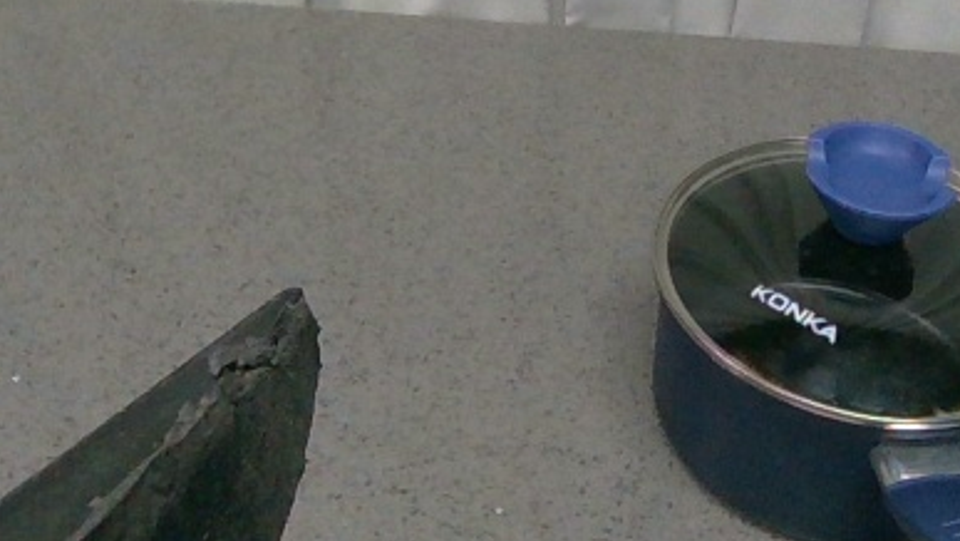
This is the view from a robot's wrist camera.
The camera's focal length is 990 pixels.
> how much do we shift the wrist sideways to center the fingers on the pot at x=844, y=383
right: 63 mm
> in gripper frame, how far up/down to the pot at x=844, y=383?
down: 173 mm
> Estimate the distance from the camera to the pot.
approximately 339 mm
